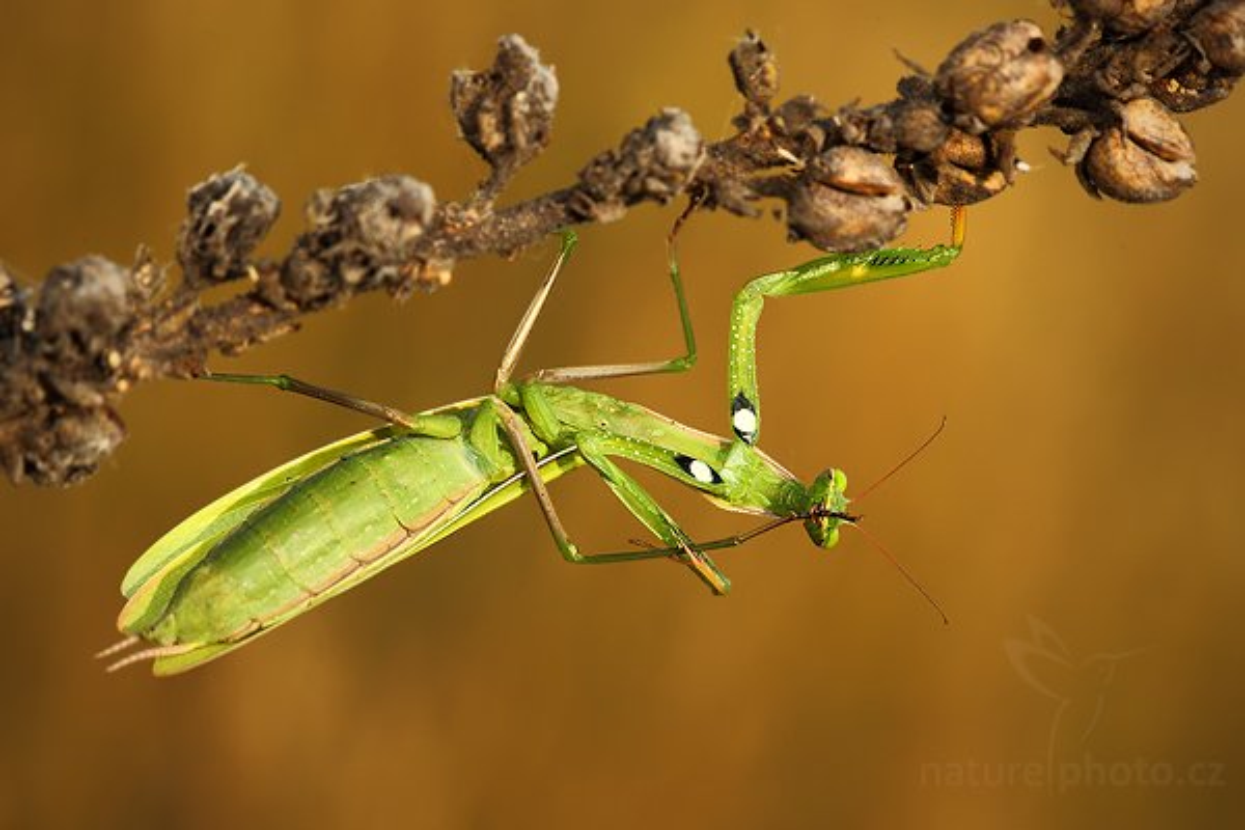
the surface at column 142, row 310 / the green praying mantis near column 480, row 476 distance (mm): 50
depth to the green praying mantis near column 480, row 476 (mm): 172
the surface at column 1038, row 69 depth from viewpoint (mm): 128
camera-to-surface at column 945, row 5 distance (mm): 207
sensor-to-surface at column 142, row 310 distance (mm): 128
